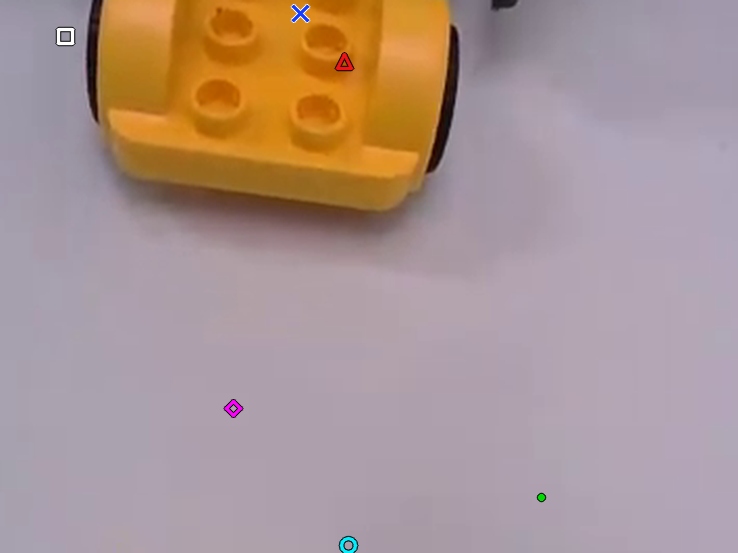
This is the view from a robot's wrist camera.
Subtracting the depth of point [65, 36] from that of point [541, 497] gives -3.7 cm.
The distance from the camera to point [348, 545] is 12.1 cm.
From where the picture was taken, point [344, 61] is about 13.8 cm away.
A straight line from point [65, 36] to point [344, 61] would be 6.5 cm long.
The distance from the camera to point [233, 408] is 13.0 cm.
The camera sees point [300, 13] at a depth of 14.7 cm.
